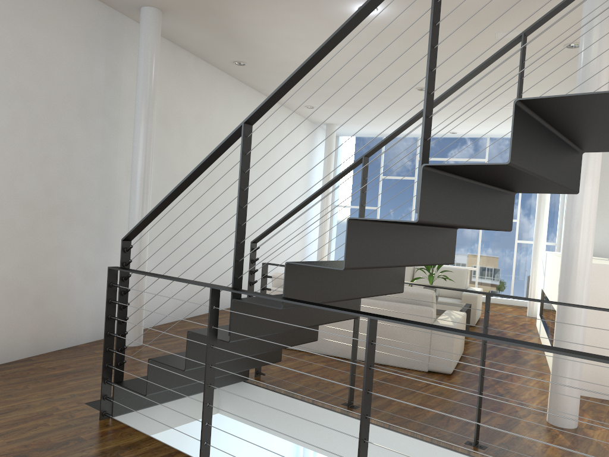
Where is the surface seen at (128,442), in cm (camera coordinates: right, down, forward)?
(-74, 84, 221)

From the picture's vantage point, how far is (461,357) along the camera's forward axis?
13.6 feet

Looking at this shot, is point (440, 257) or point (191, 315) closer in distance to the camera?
point (440, 257)

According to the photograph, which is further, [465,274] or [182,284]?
[465,274]

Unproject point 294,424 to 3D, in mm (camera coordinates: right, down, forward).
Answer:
(-55, 1027, 2973)

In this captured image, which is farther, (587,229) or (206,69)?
(206,69)

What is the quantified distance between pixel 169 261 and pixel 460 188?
3353mm

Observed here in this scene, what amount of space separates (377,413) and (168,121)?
9.82ft

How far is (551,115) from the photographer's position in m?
1.52

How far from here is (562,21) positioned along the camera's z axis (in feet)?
11.3

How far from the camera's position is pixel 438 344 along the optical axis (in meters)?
3.61

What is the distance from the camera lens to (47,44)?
130 inches

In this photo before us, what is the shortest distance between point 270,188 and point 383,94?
174 cm

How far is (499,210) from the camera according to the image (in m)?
2.12

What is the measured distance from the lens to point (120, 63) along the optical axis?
12.8 ft

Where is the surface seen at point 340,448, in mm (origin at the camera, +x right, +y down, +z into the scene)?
(190, 1091, 2784)

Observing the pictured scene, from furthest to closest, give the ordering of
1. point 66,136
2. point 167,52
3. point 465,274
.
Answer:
point 465,274 → point 167,52 → point 66,136

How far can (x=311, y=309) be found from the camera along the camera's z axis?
7.87 ft

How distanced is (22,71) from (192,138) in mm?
1808

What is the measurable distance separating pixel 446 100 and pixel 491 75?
104cm

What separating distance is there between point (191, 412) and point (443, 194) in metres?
2.21

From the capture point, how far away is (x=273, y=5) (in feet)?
11.5

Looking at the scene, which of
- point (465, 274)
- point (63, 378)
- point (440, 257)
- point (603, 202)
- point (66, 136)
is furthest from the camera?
point (465, 274)
